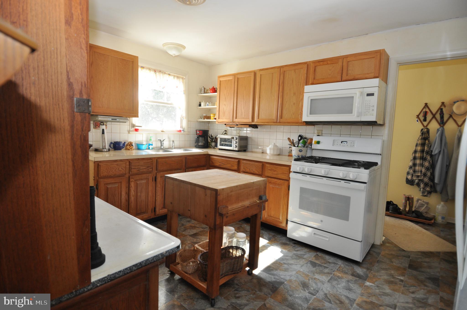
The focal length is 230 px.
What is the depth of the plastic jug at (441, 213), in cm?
340.7
